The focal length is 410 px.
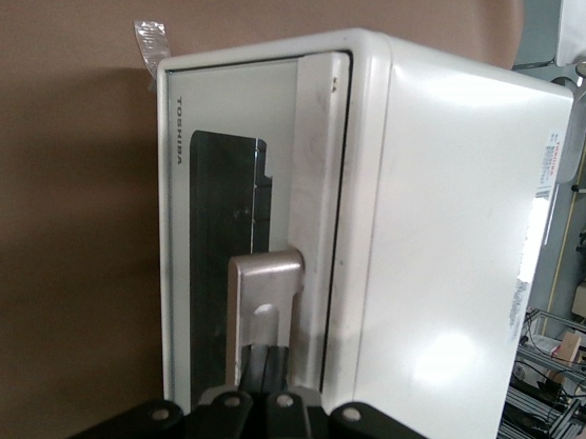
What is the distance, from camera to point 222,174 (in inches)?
8.68

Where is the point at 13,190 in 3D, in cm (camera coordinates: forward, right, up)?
(25.4, -17.5, 1.8)

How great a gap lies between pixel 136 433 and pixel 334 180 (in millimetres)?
99

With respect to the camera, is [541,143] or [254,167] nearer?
[254,167]

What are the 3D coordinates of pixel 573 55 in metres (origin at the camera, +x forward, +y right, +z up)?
(1.704, 1.201, 0.704)

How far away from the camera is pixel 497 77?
0.623 feet

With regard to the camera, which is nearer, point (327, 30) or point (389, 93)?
point (389, 93)

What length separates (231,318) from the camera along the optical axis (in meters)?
0.15

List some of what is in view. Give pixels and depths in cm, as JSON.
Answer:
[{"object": "silver bar handle", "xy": [266, 285], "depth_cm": 15.1}]

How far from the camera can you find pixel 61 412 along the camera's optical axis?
0.993 ft

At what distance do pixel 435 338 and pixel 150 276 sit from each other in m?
0.22

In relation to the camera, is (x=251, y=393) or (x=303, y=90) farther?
(x=303, y=90)

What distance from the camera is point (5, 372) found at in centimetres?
27.3

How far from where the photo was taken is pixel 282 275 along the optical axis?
6.12 inches

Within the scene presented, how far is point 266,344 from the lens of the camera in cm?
14.7

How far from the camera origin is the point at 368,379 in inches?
6.83

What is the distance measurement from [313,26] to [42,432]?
39.9 cm

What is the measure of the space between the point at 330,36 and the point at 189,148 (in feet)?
0.44
